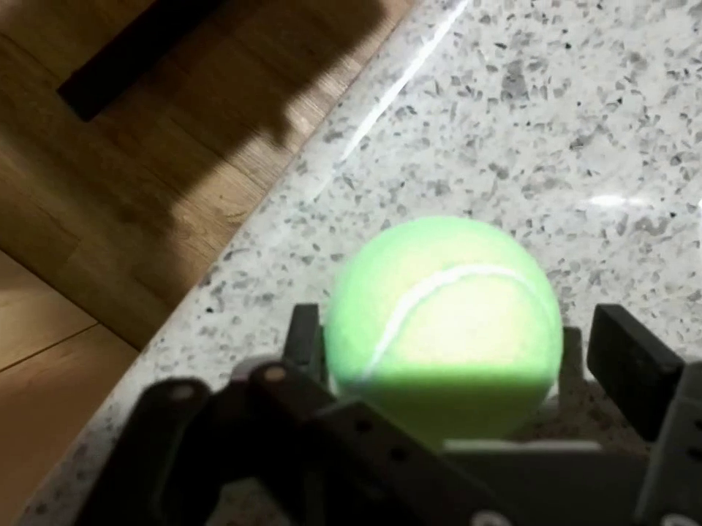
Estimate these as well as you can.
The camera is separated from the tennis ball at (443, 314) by 13.9 cm.
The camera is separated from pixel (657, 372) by 12.6 cm.
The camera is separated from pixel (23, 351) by 75.0 cm.
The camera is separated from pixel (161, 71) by 103.0 cm.
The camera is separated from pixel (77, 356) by 84.1 cm.
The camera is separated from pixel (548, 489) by 8.6 cm.
